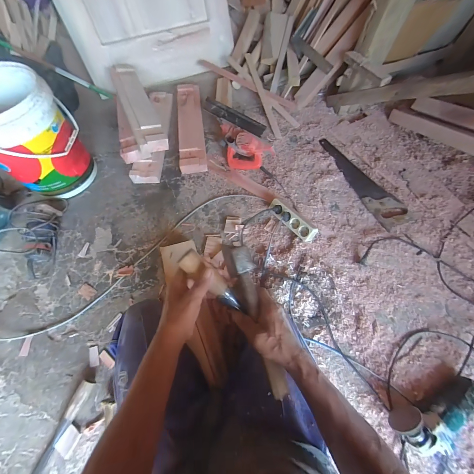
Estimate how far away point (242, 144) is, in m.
0.903
